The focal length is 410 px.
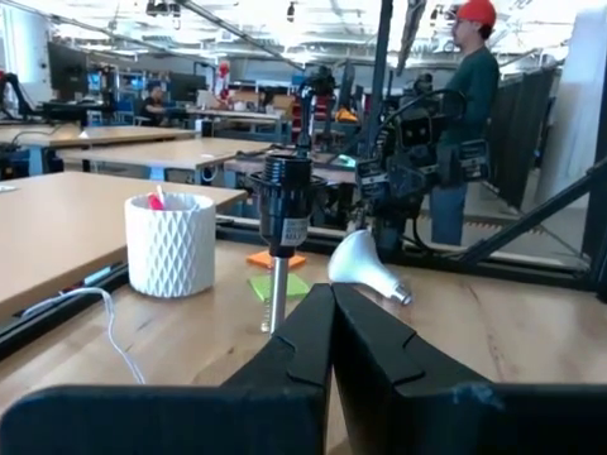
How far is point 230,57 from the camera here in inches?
193.57

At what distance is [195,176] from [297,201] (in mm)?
1950

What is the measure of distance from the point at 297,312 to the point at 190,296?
504 mm

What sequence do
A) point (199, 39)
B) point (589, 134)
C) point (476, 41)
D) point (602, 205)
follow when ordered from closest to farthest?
point (602, 205) < point (476, 41) < point (589, 134) < point (199, 39)

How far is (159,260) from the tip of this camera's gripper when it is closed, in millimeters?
460

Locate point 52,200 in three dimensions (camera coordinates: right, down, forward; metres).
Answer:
(-0.654, -0.071, 1.048)

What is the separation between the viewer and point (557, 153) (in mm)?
3690

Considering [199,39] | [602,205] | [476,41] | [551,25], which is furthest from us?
[199,39]

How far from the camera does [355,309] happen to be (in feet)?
0.284

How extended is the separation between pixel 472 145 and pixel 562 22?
181.19 inches

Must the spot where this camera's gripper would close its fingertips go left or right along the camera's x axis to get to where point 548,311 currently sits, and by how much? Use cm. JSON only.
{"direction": "right", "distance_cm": 34.9}

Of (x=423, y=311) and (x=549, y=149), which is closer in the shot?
(x=423, y=311)

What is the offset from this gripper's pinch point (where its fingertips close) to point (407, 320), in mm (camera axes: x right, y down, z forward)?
(128, 102, 426)

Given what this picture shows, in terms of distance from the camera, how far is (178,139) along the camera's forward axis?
3249mm

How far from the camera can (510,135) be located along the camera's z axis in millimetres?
3855

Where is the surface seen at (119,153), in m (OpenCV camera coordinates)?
(-1.015, -0.408, 2.236)

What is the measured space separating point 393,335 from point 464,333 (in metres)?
0.494

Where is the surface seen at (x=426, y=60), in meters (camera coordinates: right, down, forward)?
(1.353, -1.841, 4.513)

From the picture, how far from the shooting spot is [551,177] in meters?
3.769

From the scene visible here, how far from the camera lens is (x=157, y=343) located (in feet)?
1.445

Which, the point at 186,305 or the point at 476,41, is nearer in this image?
the point at 186,305

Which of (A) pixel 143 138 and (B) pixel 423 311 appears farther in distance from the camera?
(A) pixel 143 138

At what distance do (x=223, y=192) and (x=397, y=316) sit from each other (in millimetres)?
929

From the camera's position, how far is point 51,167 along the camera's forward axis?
2.436 metres

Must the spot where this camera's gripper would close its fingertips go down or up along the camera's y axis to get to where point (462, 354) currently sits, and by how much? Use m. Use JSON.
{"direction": "down", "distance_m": 0.125}

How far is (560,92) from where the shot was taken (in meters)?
3.702

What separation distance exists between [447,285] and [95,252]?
1.995ft
